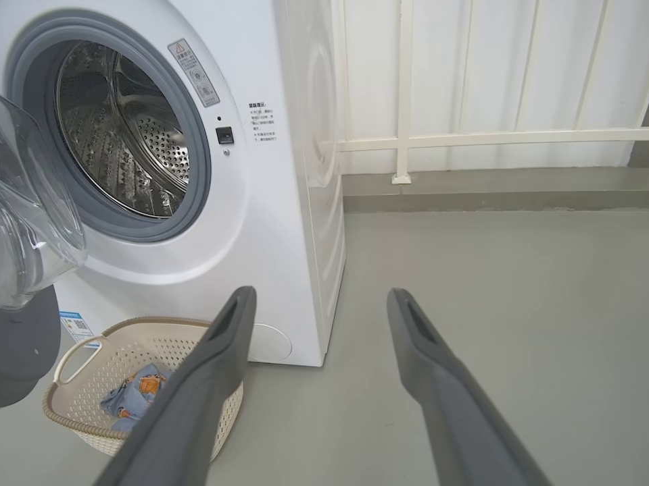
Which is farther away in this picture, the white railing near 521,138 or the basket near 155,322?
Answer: I think the white railing.
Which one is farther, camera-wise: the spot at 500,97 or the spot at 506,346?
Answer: The spot at 500,97 lies farther out.
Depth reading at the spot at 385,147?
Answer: It's 116.6 centimetres away.
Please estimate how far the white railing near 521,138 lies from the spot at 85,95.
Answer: Somewhere around 116.5 centimetres.
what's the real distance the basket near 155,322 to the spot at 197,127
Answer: It comes to 38.1 centimetres.
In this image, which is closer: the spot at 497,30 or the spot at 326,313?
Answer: The spot at 326,313 is closest.
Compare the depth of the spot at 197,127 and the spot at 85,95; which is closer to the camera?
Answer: The spot at 197,127, it seems.
